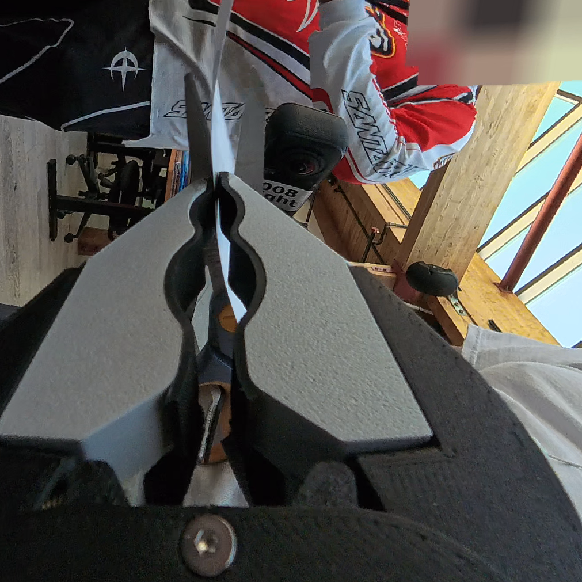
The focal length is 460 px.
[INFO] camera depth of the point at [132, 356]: 3.0 inches
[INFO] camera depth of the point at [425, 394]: 3.0 inches
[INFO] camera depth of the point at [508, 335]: 19.4 inches
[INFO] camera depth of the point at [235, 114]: 30.7 inches
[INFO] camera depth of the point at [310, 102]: 30.8 inches
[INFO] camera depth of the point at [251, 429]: 3.1 inches
